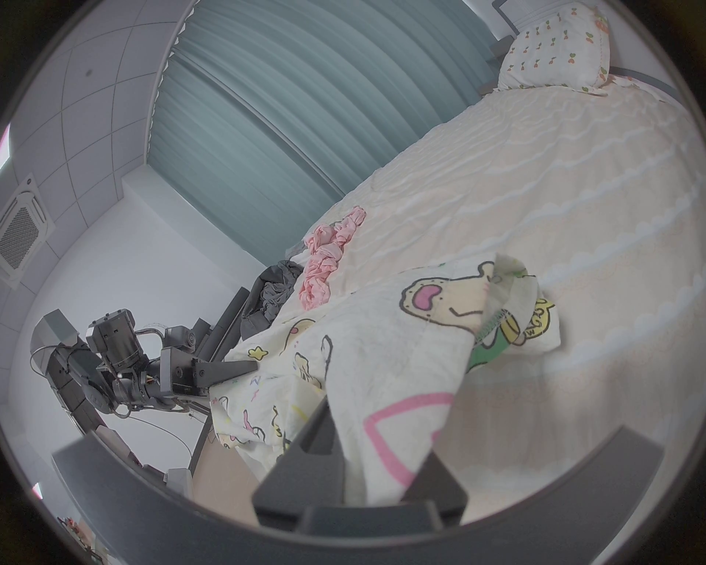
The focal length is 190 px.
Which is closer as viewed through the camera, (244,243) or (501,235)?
(501,235)

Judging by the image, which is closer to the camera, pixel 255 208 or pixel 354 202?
pixel 354 202

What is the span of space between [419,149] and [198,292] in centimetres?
261.1

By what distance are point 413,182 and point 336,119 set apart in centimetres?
110.9

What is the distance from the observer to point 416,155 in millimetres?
705

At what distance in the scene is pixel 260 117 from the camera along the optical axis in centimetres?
113.8

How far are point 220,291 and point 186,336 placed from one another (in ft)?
8.03

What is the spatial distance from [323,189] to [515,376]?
173.0cm

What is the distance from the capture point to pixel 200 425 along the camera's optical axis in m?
1.57

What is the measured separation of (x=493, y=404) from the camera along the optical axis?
0.10 m

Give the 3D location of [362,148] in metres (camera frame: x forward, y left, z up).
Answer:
(1.239, -0.073, 1.000)

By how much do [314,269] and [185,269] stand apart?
237.3 cm

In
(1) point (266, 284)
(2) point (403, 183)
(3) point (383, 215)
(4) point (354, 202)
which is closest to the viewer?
(3) point (383, 215)

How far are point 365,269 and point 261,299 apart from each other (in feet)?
1.74

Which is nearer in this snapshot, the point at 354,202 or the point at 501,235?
the point at 501,235

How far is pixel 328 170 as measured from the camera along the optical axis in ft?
4.66

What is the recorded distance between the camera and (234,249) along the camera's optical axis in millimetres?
2300

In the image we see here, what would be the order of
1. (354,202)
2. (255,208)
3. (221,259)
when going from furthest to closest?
(221,259) → (255,208) → (354,202)

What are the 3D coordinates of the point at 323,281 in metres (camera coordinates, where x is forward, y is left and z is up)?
(0.510, 0.080, 0.003)

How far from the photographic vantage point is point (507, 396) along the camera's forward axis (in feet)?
0.33

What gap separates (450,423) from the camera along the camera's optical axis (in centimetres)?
11.7

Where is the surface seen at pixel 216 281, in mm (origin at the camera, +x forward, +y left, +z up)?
(2113, 1739, 25)

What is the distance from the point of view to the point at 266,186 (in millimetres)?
1615
